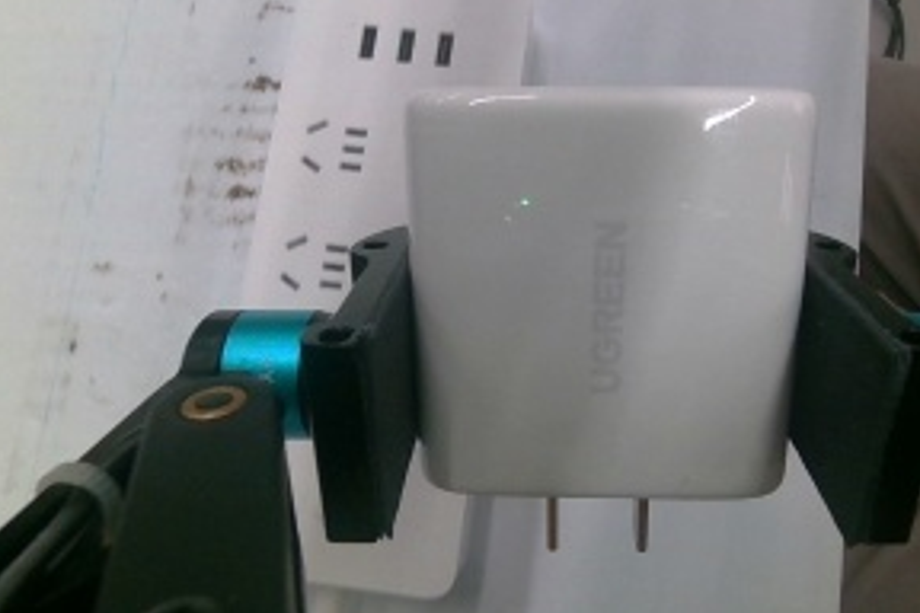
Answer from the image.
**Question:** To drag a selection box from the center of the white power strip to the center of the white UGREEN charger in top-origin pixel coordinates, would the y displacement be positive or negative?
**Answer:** Positive.

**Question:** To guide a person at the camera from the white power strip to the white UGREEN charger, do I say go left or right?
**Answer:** Right.

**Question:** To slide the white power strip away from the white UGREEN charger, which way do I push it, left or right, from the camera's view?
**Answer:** Left.

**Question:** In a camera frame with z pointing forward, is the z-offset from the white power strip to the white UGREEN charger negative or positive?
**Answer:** Negative.

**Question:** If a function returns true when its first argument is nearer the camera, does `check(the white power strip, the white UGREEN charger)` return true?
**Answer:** No.

